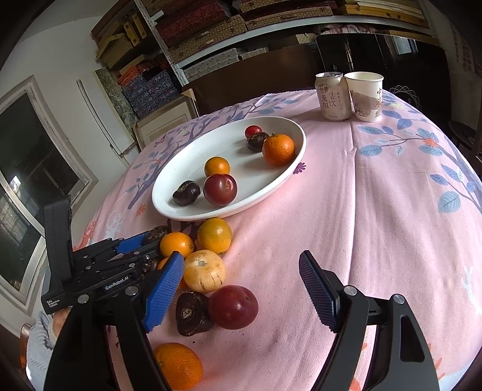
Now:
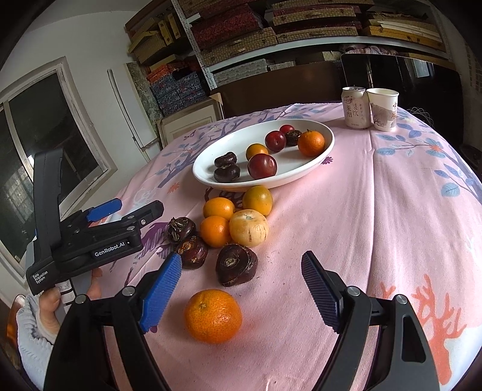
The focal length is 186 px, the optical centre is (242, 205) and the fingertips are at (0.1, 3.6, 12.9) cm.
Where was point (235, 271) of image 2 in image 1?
[190, 324]
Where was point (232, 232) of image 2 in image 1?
[185, 281]
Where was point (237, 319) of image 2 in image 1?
[197, 372]
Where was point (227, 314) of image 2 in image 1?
[186, 368]
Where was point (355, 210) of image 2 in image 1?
[329, 241]
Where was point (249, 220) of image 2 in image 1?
[201, 268]
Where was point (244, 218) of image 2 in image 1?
[195, 265]
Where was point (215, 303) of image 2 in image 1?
[171, 361]
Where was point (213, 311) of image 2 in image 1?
[171, 367]
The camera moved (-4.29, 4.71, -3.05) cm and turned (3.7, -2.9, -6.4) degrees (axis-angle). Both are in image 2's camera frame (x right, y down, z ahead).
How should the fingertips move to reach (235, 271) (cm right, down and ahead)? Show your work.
Same point in image 1: (190, 324)
Lens distortion: too large to triangulate
Estimated depth ~ 15.8 cm
Right of the camera ~ -0.7 cm
Down from the camera ~ 5.9 cm
Offset = (right, down, depth) - fingertips = (-0.7, 5.9, 15.8) - (0.1, 3.6, 12.9) = (-0.8, 2.3, 2.9) cm
Would the fingertips close on that exact spot? no
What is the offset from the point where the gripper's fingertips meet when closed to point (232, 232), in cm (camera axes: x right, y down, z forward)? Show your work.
Same point in image 1: (185, 281)
Lens distortion: too large to triangulate
Estimated depth ~ 18.6 cm
Right of the camera = (x - centre x) * depth / focal length = (232 - 242) * 18.6 / 186 = -1.0 cm
Down from the camera = (y - centre y) * depth / focal length = (232 - 205) * 18.6 / 186 = 2.7 cm
Offset = (right, down, depth) - fingertips = (-1.0, 2.7, 18.6) - (0.1, 3.6, 12.9) = (-1.1, -0.9, 5.7) cm
Would the fingertips close on that exact spot? no
